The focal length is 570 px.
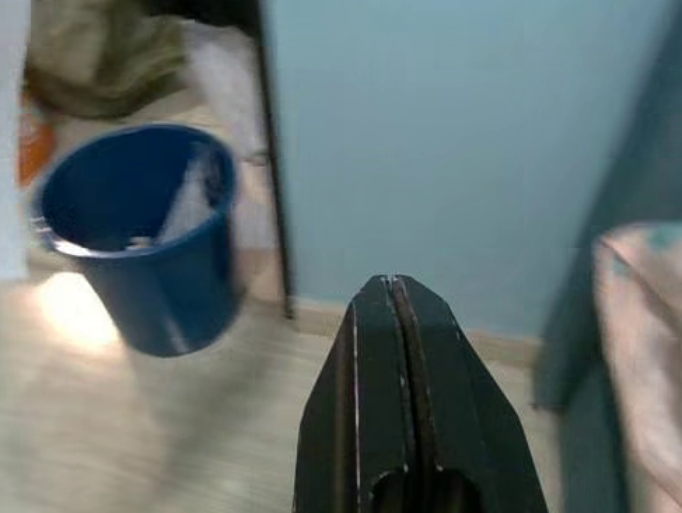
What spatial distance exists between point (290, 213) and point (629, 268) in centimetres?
44.7

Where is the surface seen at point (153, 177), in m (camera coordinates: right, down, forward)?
(-0.305, -0.129, 0.929)

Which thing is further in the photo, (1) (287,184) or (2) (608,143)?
(1) (287,184)

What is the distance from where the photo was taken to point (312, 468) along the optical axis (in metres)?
0.071

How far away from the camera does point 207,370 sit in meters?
0.907

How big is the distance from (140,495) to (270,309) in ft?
1.101

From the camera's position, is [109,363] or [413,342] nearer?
[413,342]

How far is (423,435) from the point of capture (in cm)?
7.2

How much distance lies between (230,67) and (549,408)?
735mm

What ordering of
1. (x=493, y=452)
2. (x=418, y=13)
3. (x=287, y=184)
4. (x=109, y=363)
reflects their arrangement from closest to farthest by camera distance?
(x=493, y=452) → (x=418, y=13) → (x=287, y=184) → (x=109, y=363)

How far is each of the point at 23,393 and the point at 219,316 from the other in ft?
1.006

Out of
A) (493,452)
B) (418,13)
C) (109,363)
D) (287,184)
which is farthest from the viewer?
(109,363)

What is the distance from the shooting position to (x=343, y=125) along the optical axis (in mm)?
674

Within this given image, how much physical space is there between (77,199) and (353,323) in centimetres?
87.7

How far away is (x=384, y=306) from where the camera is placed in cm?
9.3

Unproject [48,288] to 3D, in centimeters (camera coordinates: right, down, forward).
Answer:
(-51.3, 5.4, 101.6)

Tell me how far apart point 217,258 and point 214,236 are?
0.167 feet

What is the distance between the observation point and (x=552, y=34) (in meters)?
0.533

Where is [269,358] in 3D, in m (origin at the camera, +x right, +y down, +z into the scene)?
(-0.113, 0.160, 0.923)

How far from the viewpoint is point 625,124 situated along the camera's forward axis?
0.564 meters

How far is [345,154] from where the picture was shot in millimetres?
705

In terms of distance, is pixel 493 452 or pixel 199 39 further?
pixel 199 39

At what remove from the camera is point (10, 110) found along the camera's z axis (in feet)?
0.780
